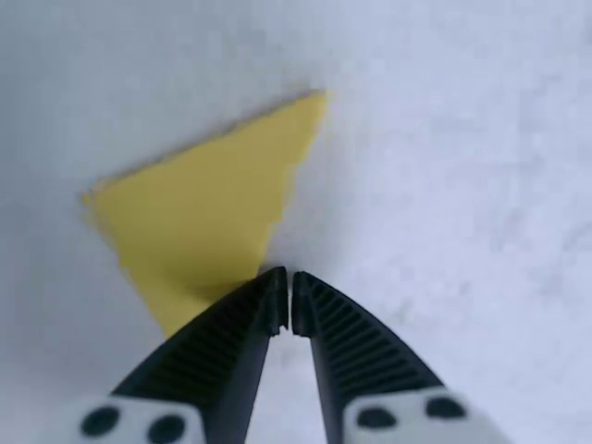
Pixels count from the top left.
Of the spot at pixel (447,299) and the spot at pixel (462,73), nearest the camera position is the spot at pixel (462,73).
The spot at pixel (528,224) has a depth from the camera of 11.2 cm.
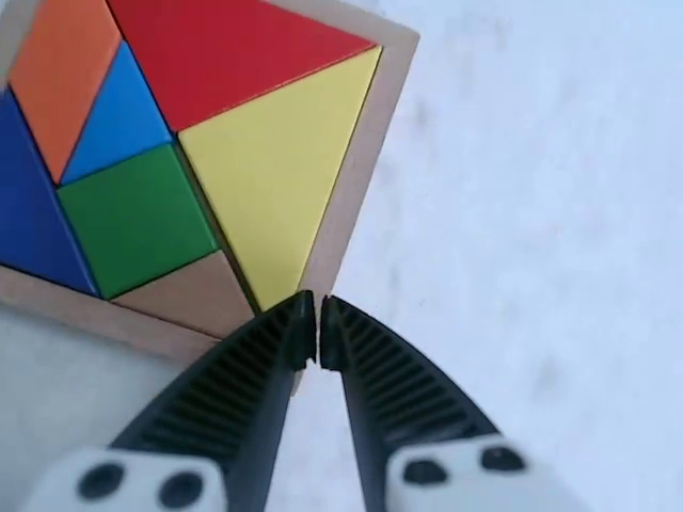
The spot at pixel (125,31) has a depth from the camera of 15.3 cm.
